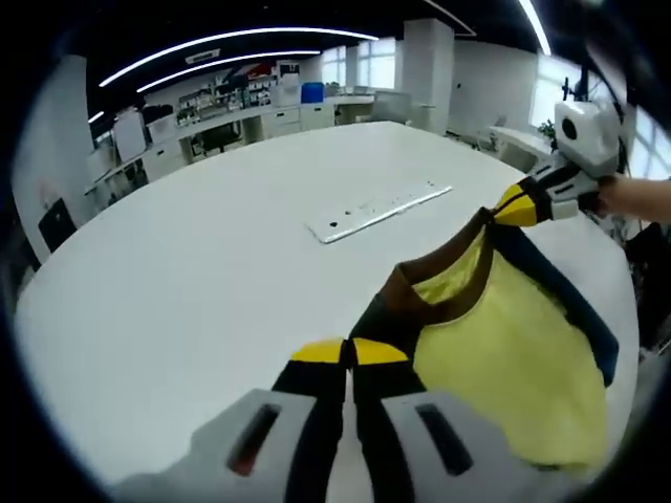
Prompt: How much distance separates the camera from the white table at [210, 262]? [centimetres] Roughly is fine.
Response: Close to 25 centimetres.

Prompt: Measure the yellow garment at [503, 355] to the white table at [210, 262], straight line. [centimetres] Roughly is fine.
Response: About 34 centimetres apart.

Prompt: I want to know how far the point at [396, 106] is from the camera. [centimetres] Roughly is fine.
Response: It's about 210 centimetres away.

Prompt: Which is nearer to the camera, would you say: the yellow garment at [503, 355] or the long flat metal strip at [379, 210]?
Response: Going with the yellow garment.

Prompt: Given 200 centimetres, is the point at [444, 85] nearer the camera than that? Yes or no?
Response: no

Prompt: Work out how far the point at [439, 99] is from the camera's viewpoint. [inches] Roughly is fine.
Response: Close to 131 inches.

